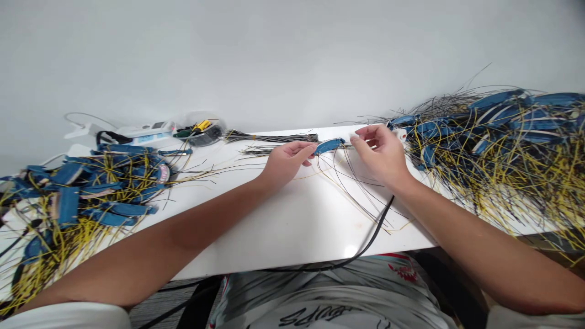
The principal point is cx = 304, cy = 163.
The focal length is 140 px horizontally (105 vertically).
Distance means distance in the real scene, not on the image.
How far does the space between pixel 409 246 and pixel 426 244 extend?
31 mm

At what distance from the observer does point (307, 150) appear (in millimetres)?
278

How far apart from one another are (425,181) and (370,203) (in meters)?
0.15

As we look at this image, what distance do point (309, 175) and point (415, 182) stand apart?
0.617ft

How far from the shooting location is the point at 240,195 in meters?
0.24

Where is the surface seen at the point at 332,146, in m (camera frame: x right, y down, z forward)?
(0.060, -0.048, 0.308)

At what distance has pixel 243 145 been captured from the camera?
0.38 m

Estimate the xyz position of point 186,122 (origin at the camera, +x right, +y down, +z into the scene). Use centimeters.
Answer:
(-34.5, -16.0, 42.1)

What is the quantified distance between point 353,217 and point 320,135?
280mm

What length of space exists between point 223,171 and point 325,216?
0.842 feet

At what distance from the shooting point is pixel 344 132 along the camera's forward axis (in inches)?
16.39

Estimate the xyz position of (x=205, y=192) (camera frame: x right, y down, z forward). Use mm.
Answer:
(-206, 82, 298)

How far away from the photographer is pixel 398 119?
0.41 meters

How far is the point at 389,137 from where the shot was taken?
0.24 m

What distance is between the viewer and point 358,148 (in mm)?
257

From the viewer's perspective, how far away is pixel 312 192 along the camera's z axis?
0.948 feet

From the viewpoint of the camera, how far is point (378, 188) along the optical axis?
0.969 feet

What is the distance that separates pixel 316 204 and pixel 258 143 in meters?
0.25
